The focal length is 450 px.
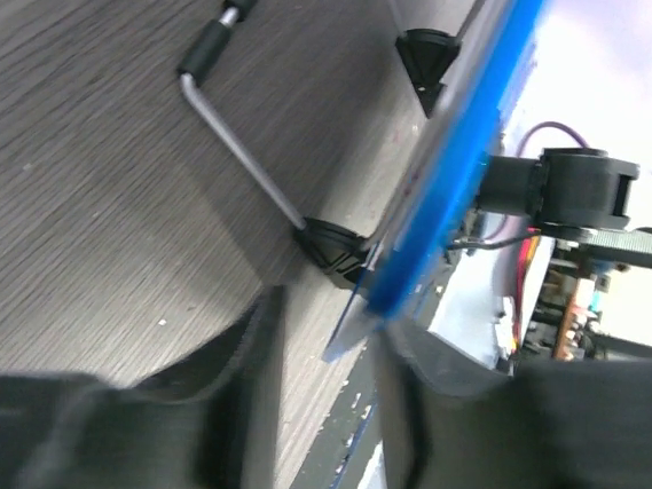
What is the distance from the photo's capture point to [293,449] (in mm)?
290

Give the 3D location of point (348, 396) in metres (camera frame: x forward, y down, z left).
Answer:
(0.343, 0.116, -0.018)

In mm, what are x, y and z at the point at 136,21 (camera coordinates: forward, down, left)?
(154, -76, 65)

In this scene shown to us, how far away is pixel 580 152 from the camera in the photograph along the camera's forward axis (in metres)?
0.41

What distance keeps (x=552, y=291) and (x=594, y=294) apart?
2.100 feet

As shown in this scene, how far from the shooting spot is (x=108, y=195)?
0.16 meters

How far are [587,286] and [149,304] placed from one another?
3.34 m

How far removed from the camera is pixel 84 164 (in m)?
0.15

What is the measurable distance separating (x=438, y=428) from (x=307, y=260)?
0.20 m

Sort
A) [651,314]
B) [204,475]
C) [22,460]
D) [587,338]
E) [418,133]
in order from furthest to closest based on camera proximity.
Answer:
1. [651,314]
2. [587,338]
3. [418,133]
4. [204,475]
5. [22,460]

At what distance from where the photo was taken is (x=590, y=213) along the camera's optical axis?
0.40 meters

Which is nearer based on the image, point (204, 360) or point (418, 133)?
point (204, 360)

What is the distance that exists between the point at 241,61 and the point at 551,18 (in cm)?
60.0

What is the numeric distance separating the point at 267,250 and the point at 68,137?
0.363ft

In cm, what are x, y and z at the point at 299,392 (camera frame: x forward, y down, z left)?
(28.4, 9.3, 1.6)

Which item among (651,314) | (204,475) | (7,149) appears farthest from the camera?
(651,314)

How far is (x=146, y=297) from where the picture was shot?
0.18 m

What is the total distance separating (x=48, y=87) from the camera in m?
0.14

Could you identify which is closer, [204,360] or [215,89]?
[204,360]

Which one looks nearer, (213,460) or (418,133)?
(213,460)

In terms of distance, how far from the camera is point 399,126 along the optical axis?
33.2 cm

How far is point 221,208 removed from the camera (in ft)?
0.66

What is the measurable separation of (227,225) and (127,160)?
0.185ft
